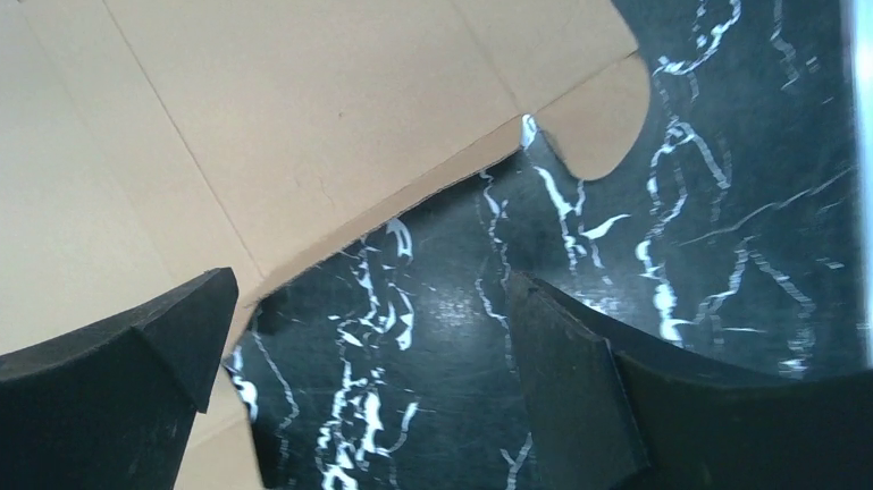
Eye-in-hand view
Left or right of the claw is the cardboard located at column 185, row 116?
Left.

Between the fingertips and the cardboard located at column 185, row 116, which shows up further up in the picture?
The cardboard located at column 185, row 116.

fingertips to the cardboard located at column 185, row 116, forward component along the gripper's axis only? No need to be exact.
17 cm.

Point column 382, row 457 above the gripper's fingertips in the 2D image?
No.

